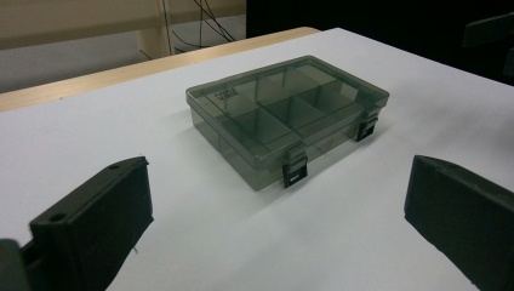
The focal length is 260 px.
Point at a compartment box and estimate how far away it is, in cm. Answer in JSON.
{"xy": [245, 118], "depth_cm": 25.7}
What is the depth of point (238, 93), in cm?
28.9
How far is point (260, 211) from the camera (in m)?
0.23
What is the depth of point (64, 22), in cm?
130.8
